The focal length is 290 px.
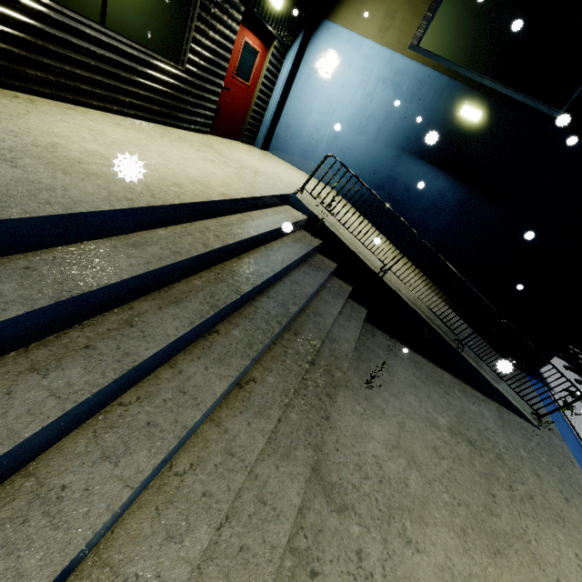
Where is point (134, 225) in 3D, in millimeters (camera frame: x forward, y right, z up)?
(2600, -1401, 589)

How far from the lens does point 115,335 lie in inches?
79.4

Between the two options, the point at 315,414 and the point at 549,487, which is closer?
the point at 315,414

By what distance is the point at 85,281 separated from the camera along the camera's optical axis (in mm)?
1937

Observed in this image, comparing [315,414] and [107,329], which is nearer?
[107,329]

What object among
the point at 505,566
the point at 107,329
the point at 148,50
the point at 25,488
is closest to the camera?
the point at 25,488

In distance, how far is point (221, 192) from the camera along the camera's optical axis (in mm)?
3854

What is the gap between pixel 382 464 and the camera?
132 inches

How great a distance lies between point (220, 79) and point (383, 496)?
7.77 metres

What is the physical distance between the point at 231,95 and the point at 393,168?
4594 millimetres

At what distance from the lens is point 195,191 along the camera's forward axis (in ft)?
11.3

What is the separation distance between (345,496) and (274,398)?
119cm

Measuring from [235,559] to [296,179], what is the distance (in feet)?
23.1

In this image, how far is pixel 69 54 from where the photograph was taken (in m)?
3.77

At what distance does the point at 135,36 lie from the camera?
445cm

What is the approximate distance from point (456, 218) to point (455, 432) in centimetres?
580

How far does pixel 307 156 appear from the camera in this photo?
8828 mm

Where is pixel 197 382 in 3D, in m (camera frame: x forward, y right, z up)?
(2.30, -0.74, -0.72)

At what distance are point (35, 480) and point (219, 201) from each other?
301 centimetres

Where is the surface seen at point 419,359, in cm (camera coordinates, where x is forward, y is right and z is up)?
(575, 254, -136)

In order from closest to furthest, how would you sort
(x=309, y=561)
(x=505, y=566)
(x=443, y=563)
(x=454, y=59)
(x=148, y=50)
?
(x=309, y=561) → (x=443, y=563) → (x=505, y=566) → (x=148, y=50) → (x=454, y=59)

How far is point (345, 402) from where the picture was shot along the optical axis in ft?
12.7
